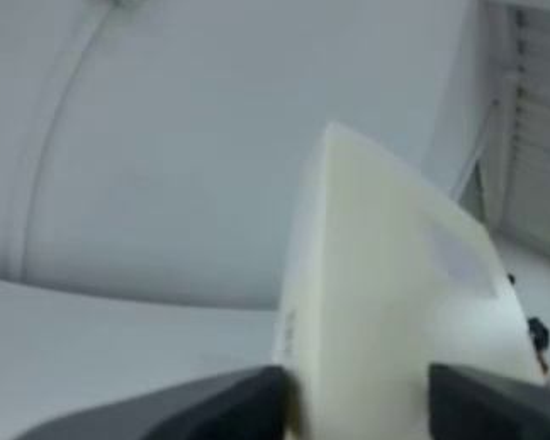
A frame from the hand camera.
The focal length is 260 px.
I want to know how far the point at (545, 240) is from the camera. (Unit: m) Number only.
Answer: 2.977
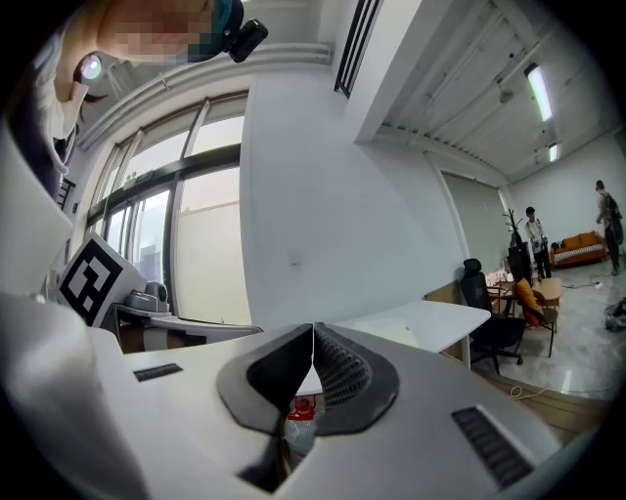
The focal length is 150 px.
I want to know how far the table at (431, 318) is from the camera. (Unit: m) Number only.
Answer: 0.586
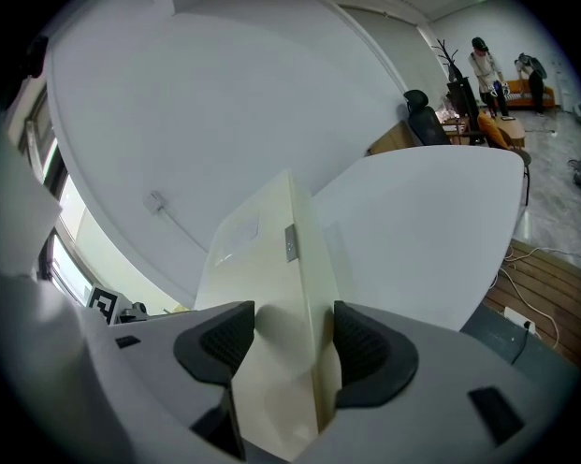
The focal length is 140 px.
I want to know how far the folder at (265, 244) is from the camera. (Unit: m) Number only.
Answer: 0.131
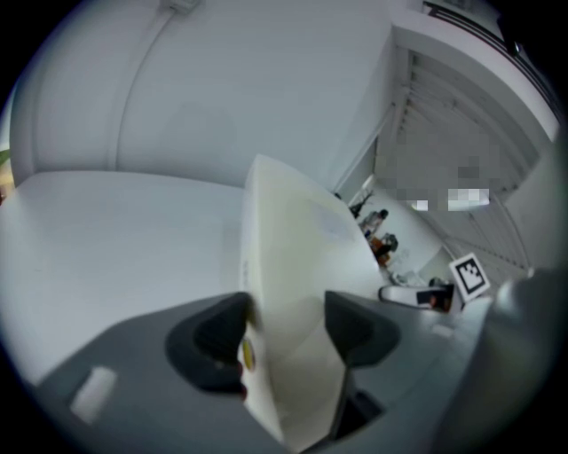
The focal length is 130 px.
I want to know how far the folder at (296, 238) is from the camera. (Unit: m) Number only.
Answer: 0.113
